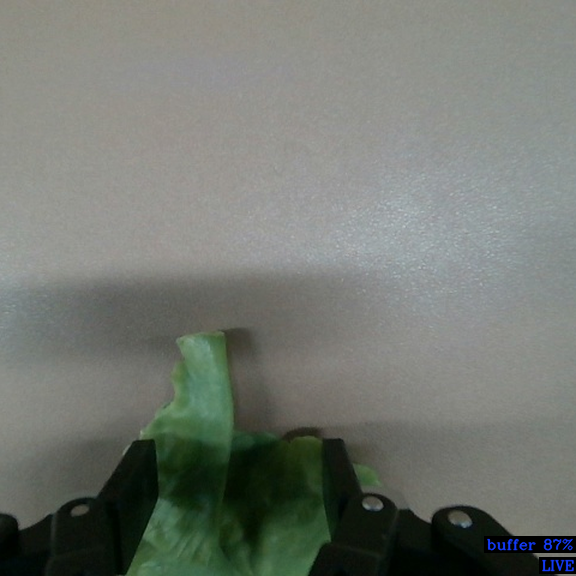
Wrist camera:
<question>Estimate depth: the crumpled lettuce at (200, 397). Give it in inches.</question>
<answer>about 6.1 inches</answer>
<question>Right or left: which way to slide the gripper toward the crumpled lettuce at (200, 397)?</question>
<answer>left</answer>
